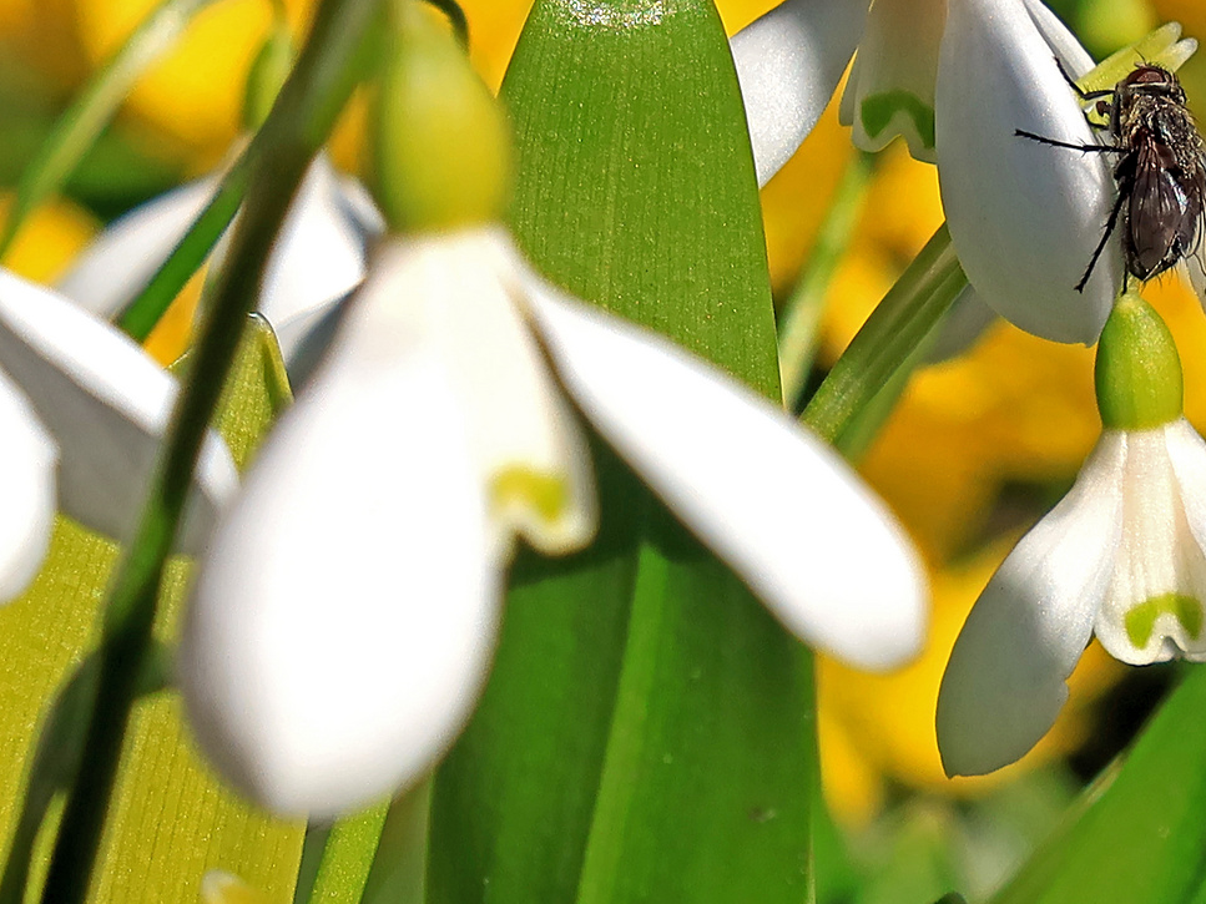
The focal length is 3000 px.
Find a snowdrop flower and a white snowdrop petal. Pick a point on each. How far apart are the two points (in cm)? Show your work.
Snowdrop flower: pixel (478, 476), depth ~ 8.7 cm
White snowdrop petal: pixel (347, 591), depth ~ 8.4 cm
Offset in the image plane ~ 0.4 cm
Depth offset = 8.7 - 8.4 = 0.3 cm
Distance = sqrt(offset in the image plane**2 + depth offset**2) = sqrt(0.4**2 + 0.3**2) = 0.5 cm
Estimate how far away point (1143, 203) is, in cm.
11.8
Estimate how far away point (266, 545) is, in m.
0.084
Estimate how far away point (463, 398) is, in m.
0.088
